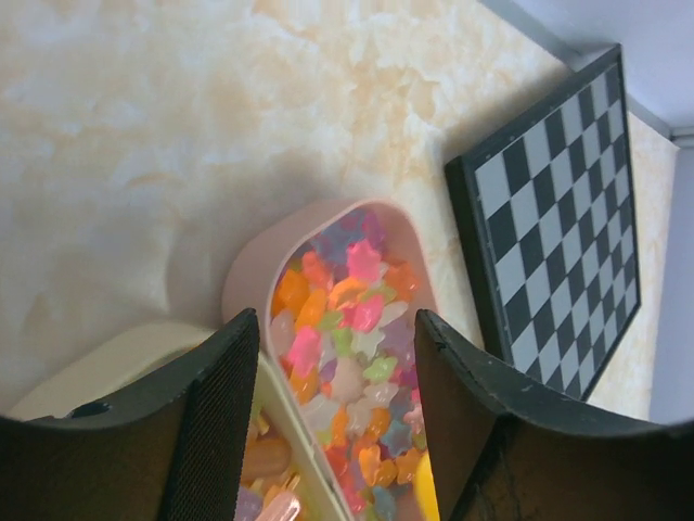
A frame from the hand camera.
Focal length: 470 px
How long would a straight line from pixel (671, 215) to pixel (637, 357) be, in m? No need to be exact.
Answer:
About 0.27 m, straight-line.
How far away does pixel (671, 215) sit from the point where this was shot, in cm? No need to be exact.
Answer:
Somewhere near 79 cm.
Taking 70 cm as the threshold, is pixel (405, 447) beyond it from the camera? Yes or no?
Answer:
no
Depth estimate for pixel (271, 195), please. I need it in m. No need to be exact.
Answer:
Close to 0.23 m.
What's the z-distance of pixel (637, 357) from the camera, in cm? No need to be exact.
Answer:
Maybe 69 cm.
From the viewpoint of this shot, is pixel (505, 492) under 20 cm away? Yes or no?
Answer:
yes
